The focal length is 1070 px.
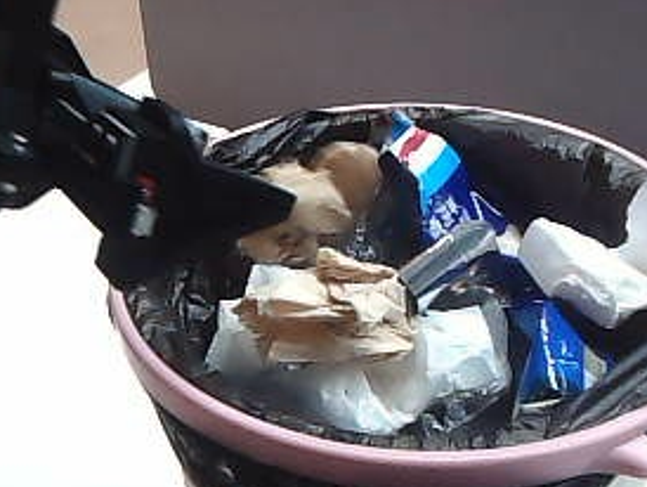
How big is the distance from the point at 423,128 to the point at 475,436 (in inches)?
8.56

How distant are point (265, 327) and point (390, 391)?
0.054 meters

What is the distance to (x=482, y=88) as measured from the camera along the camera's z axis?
876mm

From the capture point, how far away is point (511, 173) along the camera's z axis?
51.8cm

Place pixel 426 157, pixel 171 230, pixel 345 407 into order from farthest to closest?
pixel 426 157
pixel 345 407
pixel 171 230

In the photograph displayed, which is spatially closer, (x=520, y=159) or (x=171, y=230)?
(x=171, y=230)

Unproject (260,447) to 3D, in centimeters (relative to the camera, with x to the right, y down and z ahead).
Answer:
(-2.1, 6.9, 35.9)

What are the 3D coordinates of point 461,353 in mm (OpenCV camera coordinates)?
(52, 42, 417)

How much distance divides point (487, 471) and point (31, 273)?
623mm

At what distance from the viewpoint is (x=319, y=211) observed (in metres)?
0.450

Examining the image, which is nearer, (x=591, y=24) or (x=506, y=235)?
(x=506, y=235)

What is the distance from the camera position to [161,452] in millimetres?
712

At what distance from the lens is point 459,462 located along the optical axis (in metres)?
0.345

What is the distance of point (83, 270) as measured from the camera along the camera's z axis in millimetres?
892

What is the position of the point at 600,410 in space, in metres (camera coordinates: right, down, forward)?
(0.090, 0.055, 0.362)

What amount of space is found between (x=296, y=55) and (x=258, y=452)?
64.0 cm

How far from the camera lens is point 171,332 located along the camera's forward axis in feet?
1.337

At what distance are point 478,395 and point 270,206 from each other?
0.108 meters

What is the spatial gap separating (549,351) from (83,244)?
0.600m

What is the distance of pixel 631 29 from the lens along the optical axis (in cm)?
79.0

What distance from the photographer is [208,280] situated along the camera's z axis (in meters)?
0.478

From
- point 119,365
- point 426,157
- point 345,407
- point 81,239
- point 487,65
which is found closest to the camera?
point 345,407

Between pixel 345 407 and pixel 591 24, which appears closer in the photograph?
pixel 345 407
